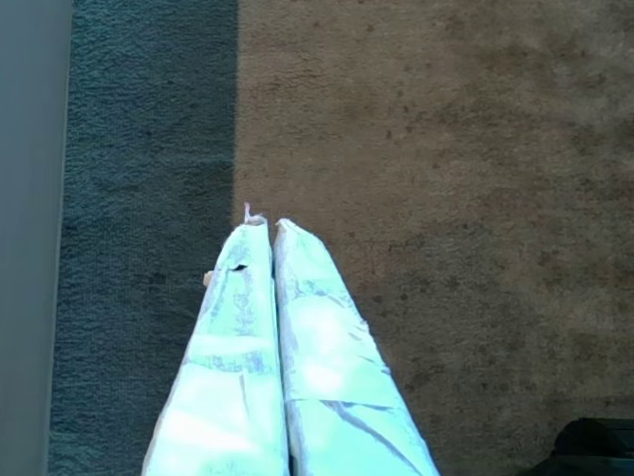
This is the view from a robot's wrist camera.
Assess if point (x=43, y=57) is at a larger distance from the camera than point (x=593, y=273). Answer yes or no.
No
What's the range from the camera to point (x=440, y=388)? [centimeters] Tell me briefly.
61.5 centimeters from the camera.
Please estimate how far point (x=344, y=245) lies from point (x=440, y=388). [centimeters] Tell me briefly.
16.6 centimeters
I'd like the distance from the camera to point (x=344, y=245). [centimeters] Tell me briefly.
61.7 centimeters.
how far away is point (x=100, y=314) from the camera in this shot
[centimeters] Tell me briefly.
About 57.5 centimeters from the camera.
